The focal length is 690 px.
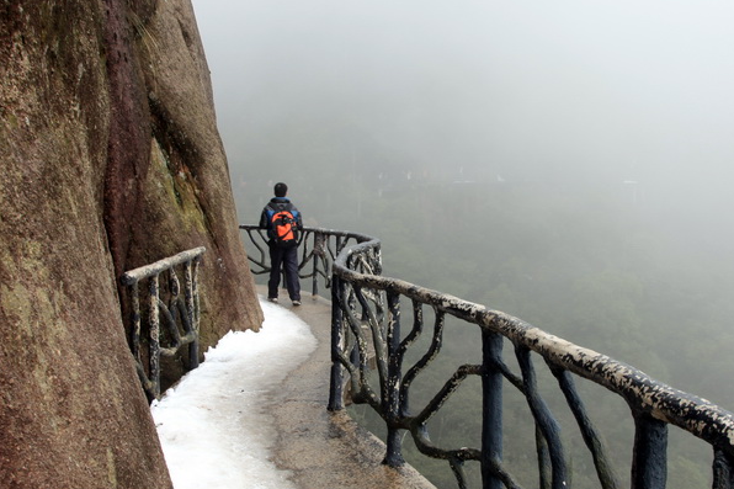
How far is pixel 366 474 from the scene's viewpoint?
13.4 ft

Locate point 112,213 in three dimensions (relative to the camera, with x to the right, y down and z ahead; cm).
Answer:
(-182, -21, 501)

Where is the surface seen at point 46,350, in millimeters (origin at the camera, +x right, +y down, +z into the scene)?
(-1038, 347, 2242)

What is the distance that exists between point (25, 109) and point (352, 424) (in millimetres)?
3362

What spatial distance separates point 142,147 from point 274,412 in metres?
2.27

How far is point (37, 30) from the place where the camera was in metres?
2.71

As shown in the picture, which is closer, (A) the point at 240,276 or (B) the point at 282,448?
(B) the point at 282,448

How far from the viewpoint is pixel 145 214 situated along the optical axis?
6.43 meters

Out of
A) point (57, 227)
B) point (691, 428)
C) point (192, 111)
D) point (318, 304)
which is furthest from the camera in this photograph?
point (318, 304)

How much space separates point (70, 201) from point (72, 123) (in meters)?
0.44

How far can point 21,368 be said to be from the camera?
2.08 meters

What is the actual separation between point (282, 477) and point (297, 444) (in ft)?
1.92

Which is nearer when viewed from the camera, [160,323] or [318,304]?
[160,323]

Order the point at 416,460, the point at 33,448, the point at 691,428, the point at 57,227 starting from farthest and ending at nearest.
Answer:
the point at 416,460 > the point at 57,227 > the point at 33,448 > the point at 691,428

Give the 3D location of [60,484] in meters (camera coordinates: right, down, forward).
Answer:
(-0.95, 0.75, 2.13)

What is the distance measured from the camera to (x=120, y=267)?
17.6 feet

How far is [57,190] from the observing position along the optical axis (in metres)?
2.57

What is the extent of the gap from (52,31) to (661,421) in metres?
2.66

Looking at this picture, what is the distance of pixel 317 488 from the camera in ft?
12.9

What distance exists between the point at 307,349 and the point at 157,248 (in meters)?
2.41

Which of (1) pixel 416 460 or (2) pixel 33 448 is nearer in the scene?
(2) pixel 33 448

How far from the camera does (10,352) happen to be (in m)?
2.04

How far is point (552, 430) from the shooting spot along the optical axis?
2386mm
